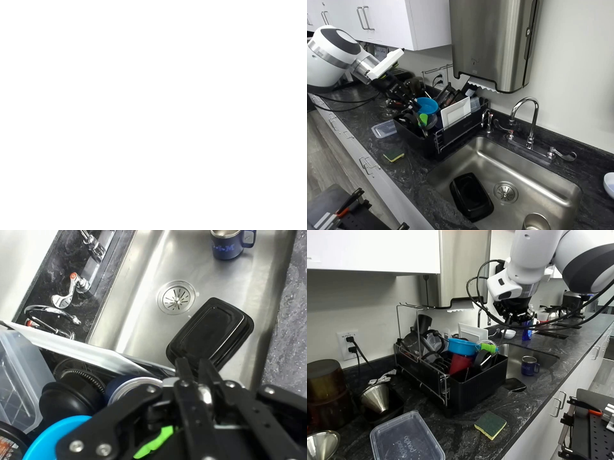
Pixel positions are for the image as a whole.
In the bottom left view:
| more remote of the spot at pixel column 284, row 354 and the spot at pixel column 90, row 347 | the spot at pixel column 284, row 354 |
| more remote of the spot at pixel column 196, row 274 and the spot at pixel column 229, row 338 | the spot at pixel column 196, row 274 |
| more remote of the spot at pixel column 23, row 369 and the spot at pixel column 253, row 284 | the spot at pixel column 253, row 284 |
